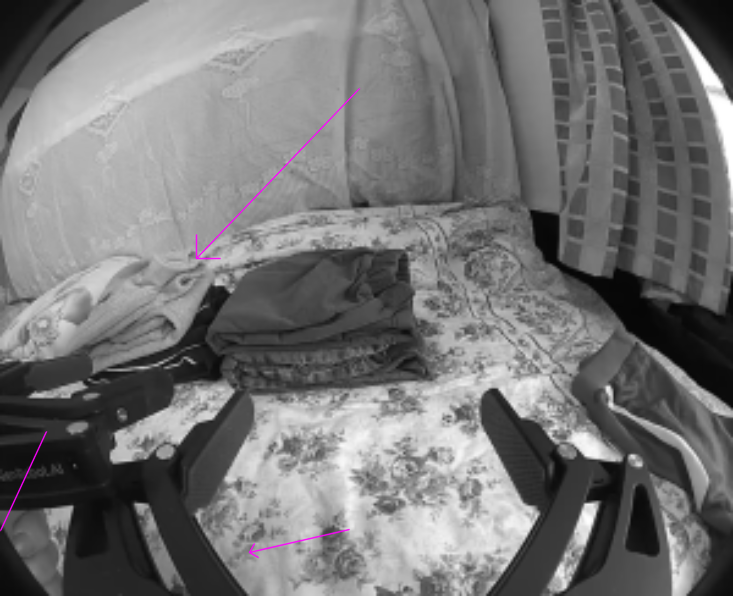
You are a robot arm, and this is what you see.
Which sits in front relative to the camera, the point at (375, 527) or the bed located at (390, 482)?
Of the point at (375, 527) and the bed located at (390, 482), the one in front from the camera's view is the point at (375, 527).
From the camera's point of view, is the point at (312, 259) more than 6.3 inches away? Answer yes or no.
Yes
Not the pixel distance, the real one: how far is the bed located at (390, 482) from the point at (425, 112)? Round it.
The point at (425, 112) lies at a distance from the bed located at (390, 482) of about 28 inches.
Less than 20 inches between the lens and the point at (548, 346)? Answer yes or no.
Yes
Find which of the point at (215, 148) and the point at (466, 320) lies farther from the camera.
Of the point at (215, 148) and the point at (466, 320), the one sitting further away is the point at (215, 148).
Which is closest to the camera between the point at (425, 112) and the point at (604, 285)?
From the camera's viewpoint, the closer of the point at (425, 112) and the point at (604, 285) is the point at (604, 285).
